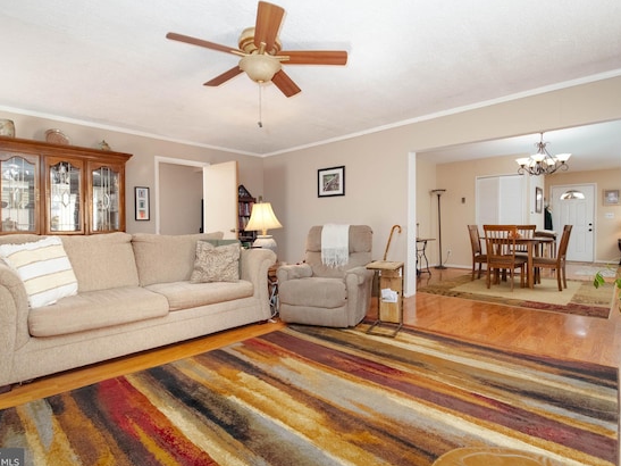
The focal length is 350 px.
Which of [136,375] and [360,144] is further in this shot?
[360,144]

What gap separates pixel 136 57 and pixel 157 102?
1082 mm

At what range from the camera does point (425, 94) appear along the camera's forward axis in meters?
3.64

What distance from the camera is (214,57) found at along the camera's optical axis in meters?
2.78

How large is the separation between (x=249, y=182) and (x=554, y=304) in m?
4.87

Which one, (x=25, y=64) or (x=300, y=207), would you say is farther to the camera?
(x=300, y=207)

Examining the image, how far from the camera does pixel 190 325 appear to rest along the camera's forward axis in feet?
9.49

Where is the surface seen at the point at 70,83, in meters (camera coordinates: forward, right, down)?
(3.27, -2.23, -1.39)

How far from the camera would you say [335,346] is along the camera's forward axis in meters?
2.79

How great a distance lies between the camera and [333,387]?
6.90ft

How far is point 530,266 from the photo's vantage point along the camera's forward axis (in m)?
4.87

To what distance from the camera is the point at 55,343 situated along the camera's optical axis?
88.8 inches

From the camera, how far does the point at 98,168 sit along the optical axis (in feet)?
14.1

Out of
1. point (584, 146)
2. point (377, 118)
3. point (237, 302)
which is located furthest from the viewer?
point (584, 146)

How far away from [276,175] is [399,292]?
3.72 metres

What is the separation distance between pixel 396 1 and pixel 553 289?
4.65 metres

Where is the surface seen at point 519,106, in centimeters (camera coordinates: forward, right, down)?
(361, 214, -130)

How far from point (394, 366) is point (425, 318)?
4.31 ft

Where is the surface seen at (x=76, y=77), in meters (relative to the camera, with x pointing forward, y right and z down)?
(3.14, -2.10, -1.39)

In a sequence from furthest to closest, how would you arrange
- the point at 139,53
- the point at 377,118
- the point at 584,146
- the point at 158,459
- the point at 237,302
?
the point at 584,146 → the point at 377,118 → the point at 237,302 → the point at 139,53 → the point at 158,459

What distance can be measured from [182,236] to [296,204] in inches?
109

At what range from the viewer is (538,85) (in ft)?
11.2
